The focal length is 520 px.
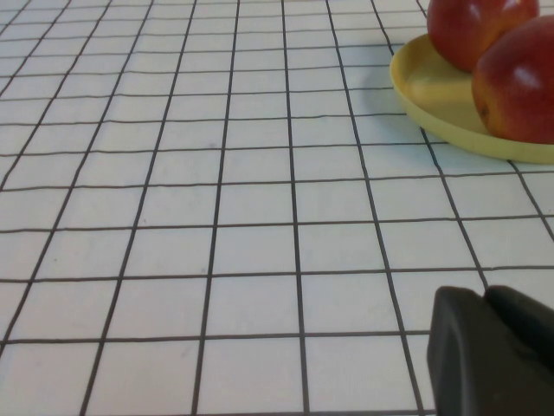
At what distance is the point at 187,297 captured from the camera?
0.280 meters

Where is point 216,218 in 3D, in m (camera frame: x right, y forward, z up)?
(-0.036, 0.326, -0.002)

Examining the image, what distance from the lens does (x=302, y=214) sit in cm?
32.4

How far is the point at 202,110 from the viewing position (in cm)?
42.5

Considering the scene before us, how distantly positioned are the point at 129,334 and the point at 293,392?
0.088 meters

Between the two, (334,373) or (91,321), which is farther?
(91,321)

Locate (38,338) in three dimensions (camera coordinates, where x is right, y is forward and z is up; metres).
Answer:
(-0.118, 0.266, -0.062)

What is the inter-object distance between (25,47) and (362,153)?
1.254 ft

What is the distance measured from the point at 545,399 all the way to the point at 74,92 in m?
0.459

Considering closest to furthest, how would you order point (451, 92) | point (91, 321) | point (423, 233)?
point (91, 321) < point (423, 233) < point (451, 92)

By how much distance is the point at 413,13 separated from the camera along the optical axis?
1.796 feet

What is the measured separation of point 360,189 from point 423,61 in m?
0.171

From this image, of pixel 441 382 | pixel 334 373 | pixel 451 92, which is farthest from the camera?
pixel 451 92

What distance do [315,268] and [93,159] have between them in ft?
0.628

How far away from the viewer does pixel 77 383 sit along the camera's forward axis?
0.245 m

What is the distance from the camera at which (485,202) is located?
1.059ft

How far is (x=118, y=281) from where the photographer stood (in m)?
0.291

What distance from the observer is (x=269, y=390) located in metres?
0.237

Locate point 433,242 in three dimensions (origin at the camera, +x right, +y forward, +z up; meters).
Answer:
(0.091, 0.300, -0.016)

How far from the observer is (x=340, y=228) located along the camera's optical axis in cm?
31.3

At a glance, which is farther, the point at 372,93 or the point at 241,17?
the point at 241,17

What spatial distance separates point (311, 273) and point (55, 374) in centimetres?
13.6

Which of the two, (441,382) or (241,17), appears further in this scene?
(241,17)
